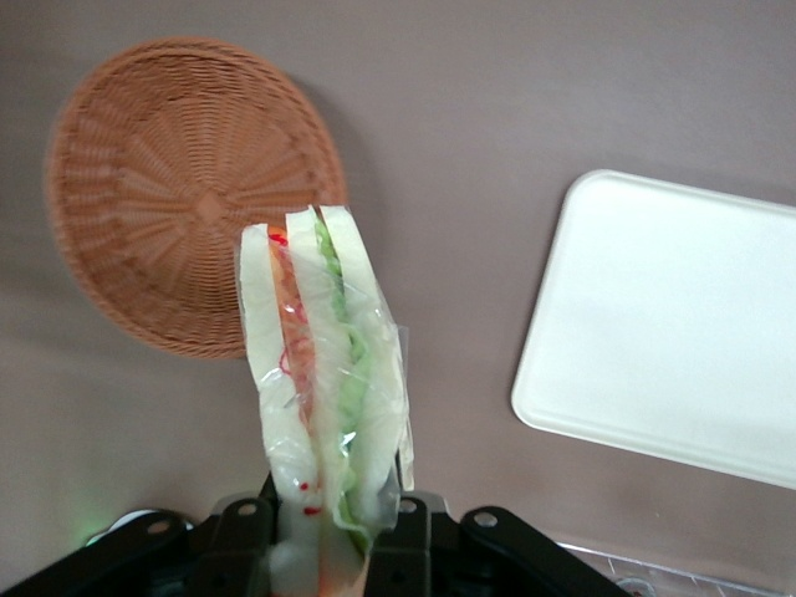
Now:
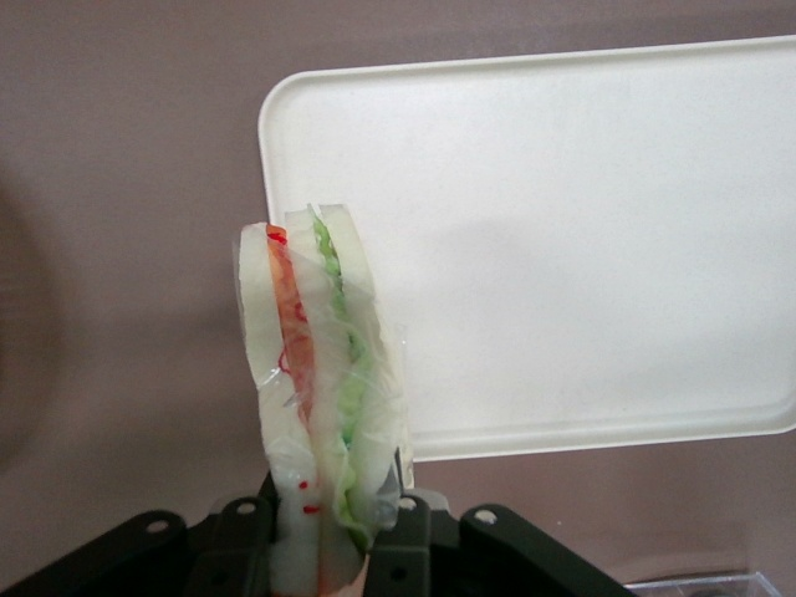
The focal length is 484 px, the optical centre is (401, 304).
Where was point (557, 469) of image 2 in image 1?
[671, 475]
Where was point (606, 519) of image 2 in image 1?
[692, 522]
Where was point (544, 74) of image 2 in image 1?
[763, 214]
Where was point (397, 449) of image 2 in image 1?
on the gripper
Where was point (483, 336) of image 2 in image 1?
[656, 369]
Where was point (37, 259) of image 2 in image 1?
[386, 231]
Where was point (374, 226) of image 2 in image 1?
[614, 277]
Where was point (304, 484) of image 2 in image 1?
moved
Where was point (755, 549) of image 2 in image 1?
[795, 581]
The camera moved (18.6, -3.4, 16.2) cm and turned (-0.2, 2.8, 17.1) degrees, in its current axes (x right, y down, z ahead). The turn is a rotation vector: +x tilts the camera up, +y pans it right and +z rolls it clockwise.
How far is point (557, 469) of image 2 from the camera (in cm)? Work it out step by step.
Same point in image 1: (671, 475)
Lens distortion: small
With the camera's turn undone = (671, 475) rotated by (0.2, -2.8, -17.1) degrees = (677, 387)
Disparity in x = 677 - 557 = 120 px
Pixels from centre = 677 - 401 = 276 px
Depth = (focal length × move right - pixels from centre × move ahead) / disparity = (484 × 18.6 - 276 × 16.2) / 120 = (9002.4 - 4471.2) / 120 = 4531.2 / 120 = 37.8 cm
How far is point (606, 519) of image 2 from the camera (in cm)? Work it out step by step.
Same point in image 1: (692, 522)
Lens distortion: small
With the camera's turn undone = (692, 522) rotated by (0.2, -2.8, -17.1) degrees = (709, 425)
Disparity in x = 709 - 606 = 103 px
Pixels from centre = 709 - 401 = 308 px
Depth = (focal length × move right - pixels from centre × move ahead) / disparity = (484 × 18.6 - 308 × 16.2) / 103 = (9002.4 - 4989.6) / 103 = 4012.8 / 103 = 39.0 cm
